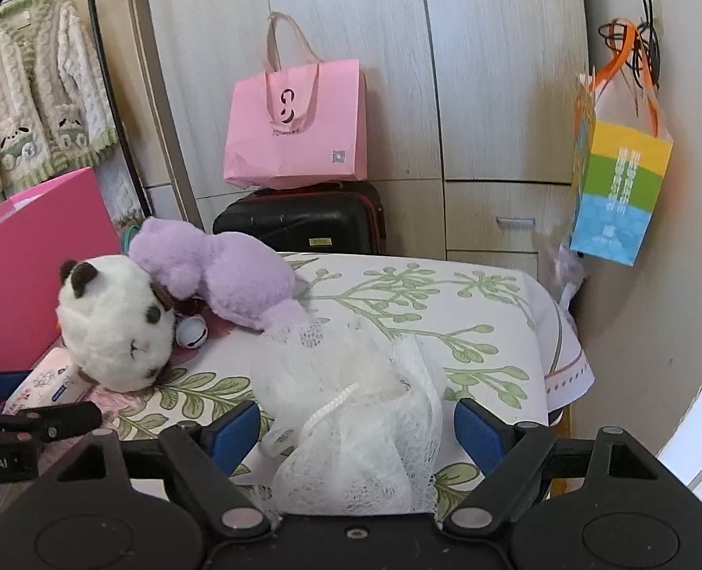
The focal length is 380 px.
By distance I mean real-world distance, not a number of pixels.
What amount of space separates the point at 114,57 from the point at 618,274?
1.510 m

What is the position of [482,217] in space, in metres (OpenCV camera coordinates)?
(0.320, -0.170, 0.907)

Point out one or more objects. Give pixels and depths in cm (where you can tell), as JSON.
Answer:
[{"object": "colourful bag", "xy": [617, 192], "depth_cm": 39.3}, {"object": "black suitcase", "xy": [304, 219], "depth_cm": 77.1}, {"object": "white mesh bath pouf", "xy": [362, 417]}, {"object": "purple plush", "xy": [221, 276], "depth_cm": 20.9}, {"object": "cardigan", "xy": [28, 99]}, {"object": "white plush", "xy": [112, 324], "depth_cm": 16.4}]

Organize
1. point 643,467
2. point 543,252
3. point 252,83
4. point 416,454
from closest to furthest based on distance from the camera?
point 643,467
point 416,454
point 252,83
point 543,252

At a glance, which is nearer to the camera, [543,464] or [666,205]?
[543,464]

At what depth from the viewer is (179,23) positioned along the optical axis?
0.781 metres

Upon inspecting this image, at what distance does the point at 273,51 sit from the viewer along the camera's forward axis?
79.1cm

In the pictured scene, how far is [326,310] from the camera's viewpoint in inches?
9.31

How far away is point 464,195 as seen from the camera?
890 millimetres

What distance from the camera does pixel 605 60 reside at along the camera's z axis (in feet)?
1.852

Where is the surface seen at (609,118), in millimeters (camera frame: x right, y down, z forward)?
(315, -215, 370)

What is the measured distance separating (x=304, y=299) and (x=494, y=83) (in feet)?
2.423

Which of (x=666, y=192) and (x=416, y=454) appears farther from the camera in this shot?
(x=666, y=192)

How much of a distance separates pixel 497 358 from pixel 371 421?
0.341ft

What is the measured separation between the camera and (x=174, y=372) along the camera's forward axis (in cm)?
20.3

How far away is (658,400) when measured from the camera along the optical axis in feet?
1.154

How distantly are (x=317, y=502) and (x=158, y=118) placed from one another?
1316 millimetres

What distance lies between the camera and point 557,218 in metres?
0.853
